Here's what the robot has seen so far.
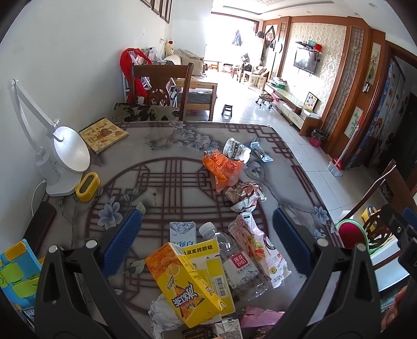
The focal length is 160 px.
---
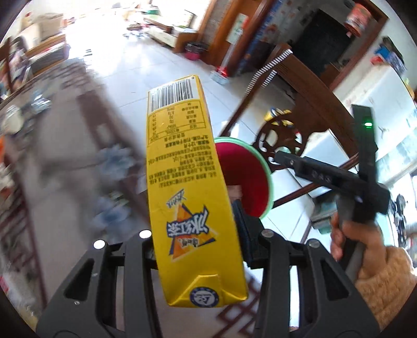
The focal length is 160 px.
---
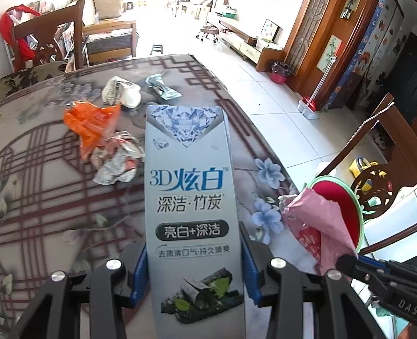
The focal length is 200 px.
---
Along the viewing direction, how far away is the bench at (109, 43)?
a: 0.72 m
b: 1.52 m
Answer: b
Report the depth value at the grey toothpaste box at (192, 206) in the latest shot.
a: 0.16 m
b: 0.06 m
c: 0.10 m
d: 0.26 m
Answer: c
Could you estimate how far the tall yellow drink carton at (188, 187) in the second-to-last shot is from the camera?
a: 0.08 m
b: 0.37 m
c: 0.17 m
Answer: a
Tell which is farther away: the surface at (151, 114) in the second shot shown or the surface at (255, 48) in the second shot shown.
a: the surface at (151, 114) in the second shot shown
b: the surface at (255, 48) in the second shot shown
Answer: b
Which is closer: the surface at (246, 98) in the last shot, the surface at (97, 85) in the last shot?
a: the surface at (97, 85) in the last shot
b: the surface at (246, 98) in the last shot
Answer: a
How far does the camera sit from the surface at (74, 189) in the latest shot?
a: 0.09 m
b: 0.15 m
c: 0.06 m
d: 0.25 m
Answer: d
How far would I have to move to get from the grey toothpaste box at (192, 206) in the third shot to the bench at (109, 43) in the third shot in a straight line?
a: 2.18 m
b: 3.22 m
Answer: a
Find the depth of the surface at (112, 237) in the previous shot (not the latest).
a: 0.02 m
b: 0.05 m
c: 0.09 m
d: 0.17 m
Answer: d
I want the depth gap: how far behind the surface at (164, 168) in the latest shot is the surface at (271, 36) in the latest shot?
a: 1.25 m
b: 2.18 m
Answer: b
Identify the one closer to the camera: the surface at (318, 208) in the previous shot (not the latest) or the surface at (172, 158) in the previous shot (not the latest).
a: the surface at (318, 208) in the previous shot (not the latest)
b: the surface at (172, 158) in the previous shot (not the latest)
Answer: b
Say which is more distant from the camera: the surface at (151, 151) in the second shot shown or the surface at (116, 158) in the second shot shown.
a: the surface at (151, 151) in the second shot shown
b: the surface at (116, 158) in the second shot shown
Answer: b
